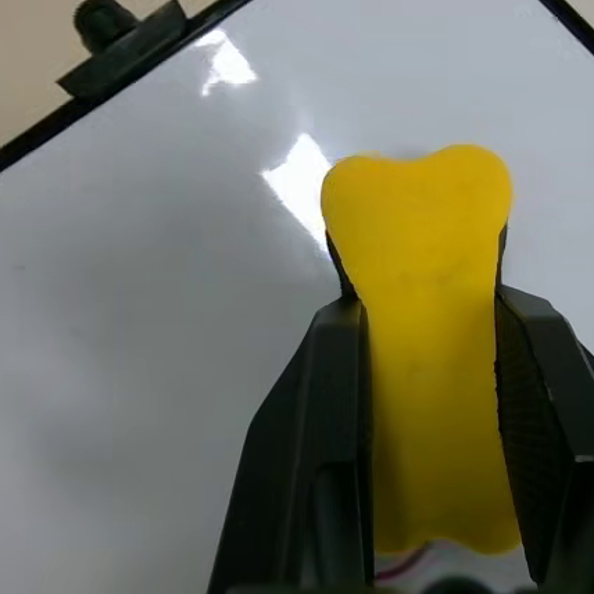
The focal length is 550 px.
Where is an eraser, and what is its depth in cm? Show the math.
Location: (422, 346)
Edges: (416, 158), (424, 542)
Apparent size = sqrt((424 - 416)^2 + (542 - 158)^2) = 384 px
Real size ≈ 6.5 cm
Distance from the camera = focal length * real size / apparent size = 550 * 6.5 / 384 = 9.3 cm
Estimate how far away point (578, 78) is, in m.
0.123
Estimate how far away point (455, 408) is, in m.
0.089
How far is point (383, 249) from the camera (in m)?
0.096
